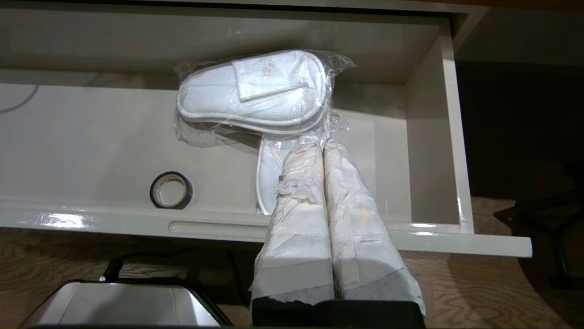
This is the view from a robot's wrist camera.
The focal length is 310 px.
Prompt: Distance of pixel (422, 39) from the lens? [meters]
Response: Close to 0.433 m.

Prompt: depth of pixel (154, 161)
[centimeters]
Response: Looks like 48.6 cm.

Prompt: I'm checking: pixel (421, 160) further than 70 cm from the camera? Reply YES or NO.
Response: NO.

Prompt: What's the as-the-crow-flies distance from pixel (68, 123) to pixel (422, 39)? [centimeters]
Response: It's about 56.3 cm.

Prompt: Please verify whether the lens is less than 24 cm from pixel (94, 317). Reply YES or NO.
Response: NO.

